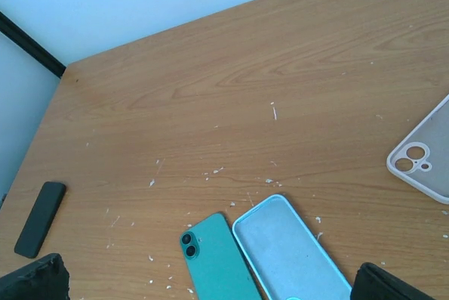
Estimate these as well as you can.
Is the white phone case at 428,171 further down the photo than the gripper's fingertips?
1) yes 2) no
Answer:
2
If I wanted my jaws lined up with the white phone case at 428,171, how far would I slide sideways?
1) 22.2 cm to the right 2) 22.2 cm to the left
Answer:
1
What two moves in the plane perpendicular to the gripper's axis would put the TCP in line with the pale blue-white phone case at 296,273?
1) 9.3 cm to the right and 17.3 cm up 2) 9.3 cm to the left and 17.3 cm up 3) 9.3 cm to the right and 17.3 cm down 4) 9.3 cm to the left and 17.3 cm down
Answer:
3
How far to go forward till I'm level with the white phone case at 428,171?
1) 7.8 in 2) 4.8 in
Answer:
1
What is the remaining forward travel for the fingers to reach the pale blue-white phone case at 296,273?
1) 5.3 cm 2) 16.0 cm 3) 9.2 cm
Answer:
2
